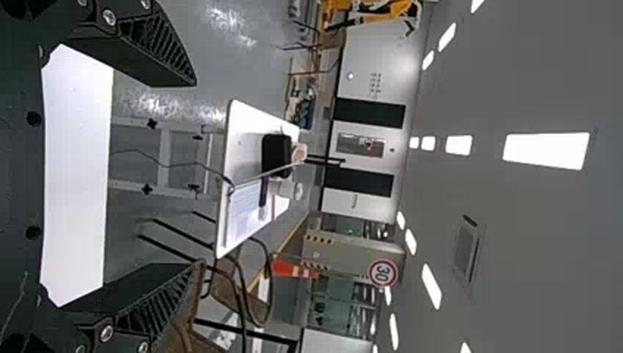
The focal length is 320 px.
Q1. In three-dimensional space, how far apart are the spot at pixel (466, 66) and the white wall at (368, 74)?
Options: 2.12 meters | 4.30 meters
A1. 4.30 meters

Q2. Give me the range from the camera to the orange cone at (293, 269).
Options: 4.79 meters | 2.28 meters
A2. 4.79 meters

Q3. Can you tell how far the red-rimmed round sign at (382, 272) is from the camera?
Options: 4.82 meters | 9.95 meters | 3.35 meters | 6.93 meters
A3. 4.82 meters

Q4. Estimate how far the red-rimmed round sign at (382, 272) lies from the grey ceiling at (529, 221) in the physical scene.
Options: 0.81 meters | 0.47 meters | 1.42 meters | 2.46 meters
A4. 2.46 meters

Q5. Quick one: the grey ceiling at (529, 221) or the spot at pixel (425, 315), which is farther out from the camera?
Options: the spot at pixel (425, 315) | the grey ceiling at (529, 221)
A5. the spot at pixel (425, 315)

Q6. What's the spatial distance between the spot at pixel (560, 183) and the orange cone at (293, 269)?
Options: 2.31 meters | 1.53 meters | 1.01 meters | 3.50 meters
A6. 3.50 meters

Q7. Can you tell how far the white wall at (368, 74) is from the camera?
Options: 9.38 meters | 4.64 meters
A7. 9.38 meters

